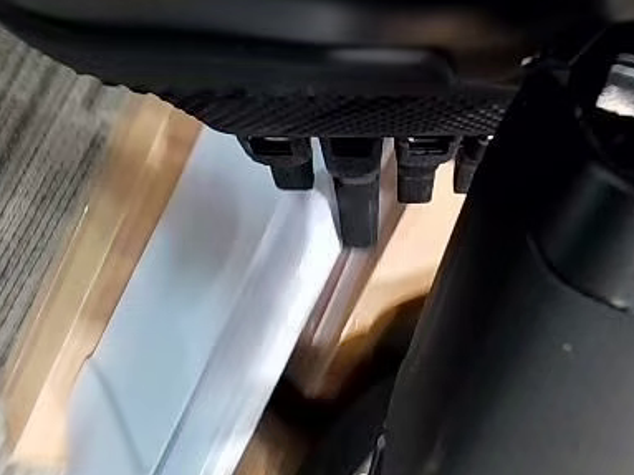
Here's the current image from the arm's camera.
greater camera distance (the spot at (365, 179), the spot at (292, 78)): spot at (365, 179)
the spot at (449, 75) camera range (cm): 6.2
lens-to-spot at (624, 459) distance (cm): 6.8
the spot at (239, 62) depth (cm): 6.5
